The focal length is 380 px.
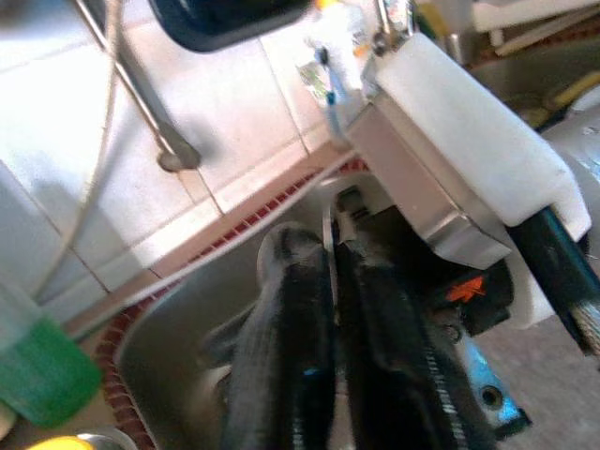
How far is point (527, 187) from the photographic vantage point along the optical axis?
7.2cm

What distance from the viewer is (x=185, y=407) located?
0.44 meters

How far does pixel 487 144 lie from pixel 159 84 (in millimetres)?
518

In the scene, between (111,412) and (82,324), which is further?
(82,324)

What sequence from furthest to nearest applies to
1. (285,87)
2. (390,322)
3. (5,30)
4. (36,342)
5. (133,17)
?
(285,87), (133,17), (5,30), (36,342), (390,322)

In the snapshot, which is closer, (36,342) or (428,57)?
(428,57)

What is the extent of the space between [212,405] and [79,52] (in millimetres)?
452

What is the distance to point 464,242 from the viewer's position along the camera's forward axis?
84 millimetres

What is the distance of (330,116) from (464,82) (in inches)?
20.95

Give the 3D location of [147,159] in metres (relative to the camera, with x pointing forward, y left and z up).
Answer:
(0.509, 0.211, 0.087)

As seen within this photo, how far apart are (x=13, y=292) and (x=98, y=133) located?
240 millimetres

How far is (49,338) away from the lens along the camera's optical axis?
0.31 metres

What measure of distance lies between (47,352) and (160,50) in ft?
1.27

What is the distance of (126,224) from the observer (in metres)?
0.50

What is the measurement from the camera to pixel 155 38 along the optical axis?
0.49m

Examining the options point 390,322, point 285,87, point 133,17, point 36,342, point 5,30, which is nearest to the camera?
point 390,322

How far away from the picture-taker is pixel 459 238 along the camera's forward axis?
83 mm

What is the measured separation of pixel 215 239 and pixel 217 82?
0.23 metres

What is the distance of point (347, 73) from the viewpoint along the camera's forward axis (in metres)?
0.63

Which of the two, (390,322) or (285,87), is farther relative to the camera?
(285,87)

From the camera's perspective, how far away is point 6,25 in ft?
1.33

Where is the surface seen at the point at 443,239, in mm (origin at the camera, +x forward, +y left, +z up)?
(85, -31, -3)

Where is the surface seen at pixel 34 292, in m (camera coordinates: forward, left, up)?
(0.441, 0.316, -0.080)
